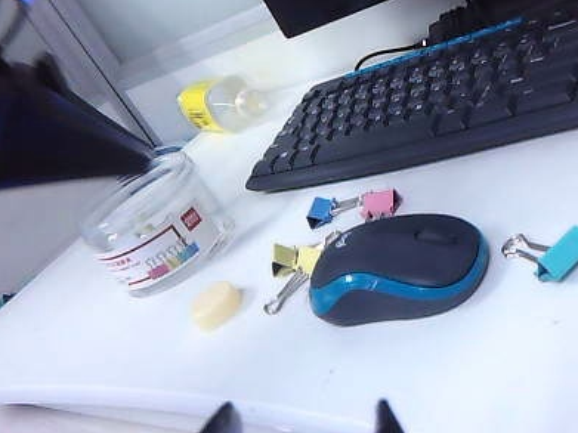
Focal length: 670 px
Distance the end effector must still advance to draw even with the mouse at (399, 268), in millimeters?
181 millimeters
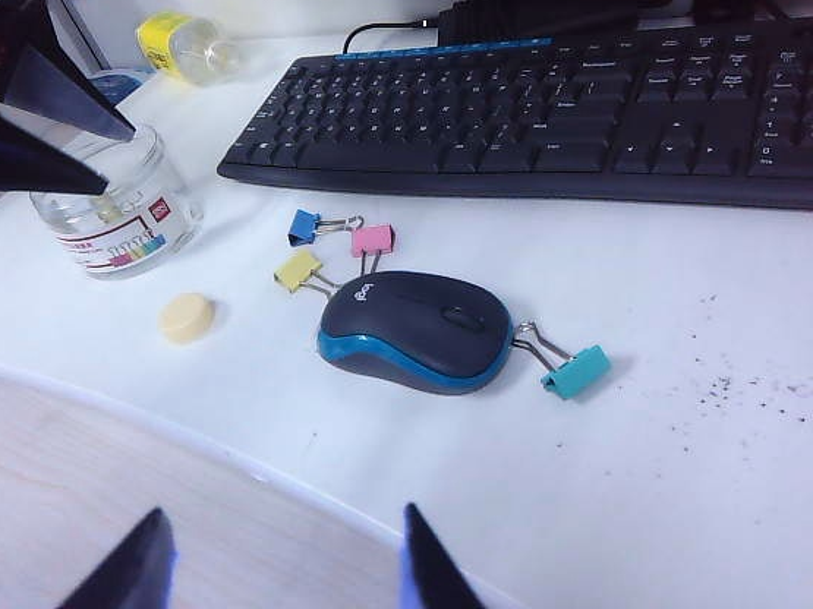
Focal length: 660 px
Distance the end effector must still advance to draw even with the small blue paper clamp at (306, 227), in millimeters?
320 millimeters
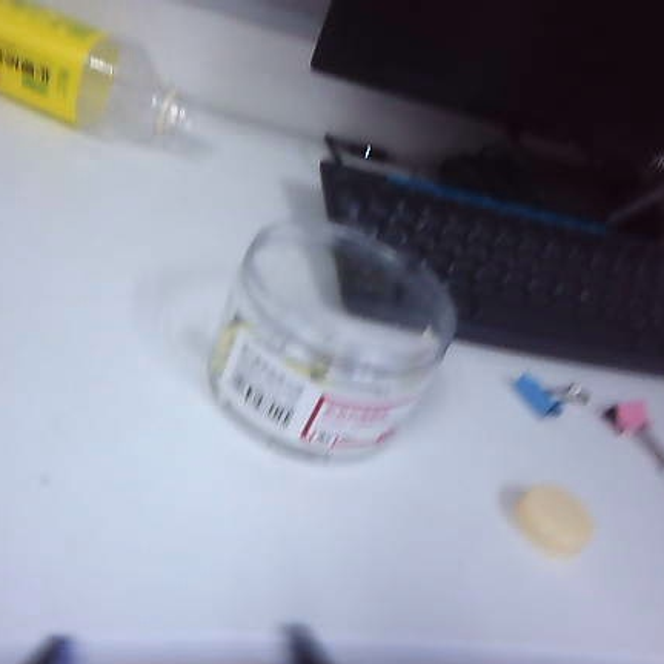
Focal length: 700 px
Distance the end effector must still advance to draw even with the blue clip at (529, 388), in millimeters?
275 millimeters
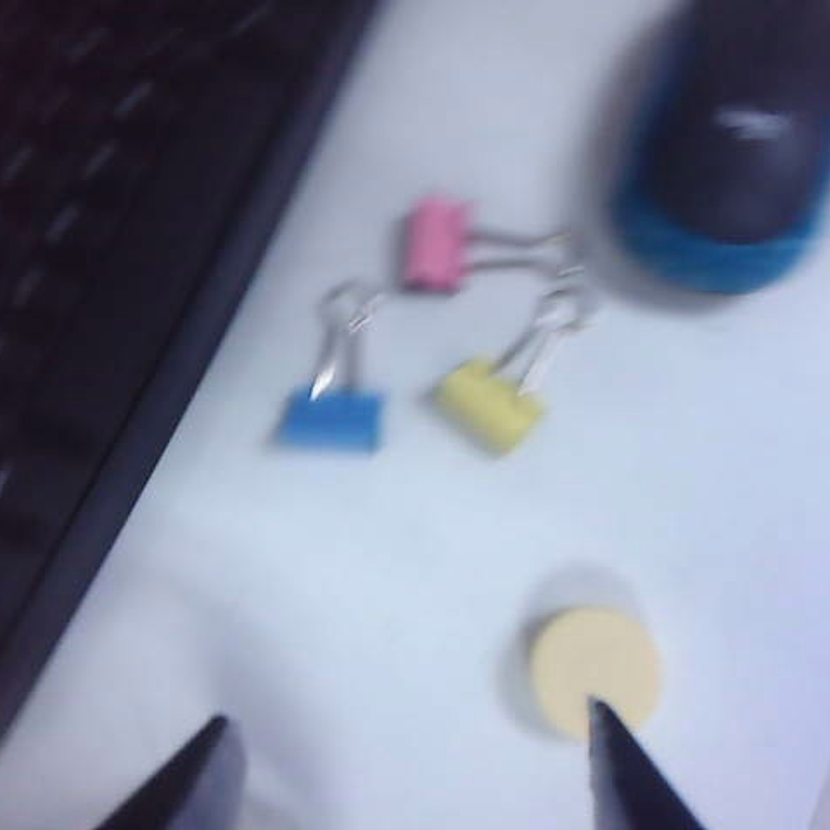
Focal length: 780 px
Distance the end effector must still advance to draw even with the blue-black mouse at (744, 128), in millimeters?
138 millimeters
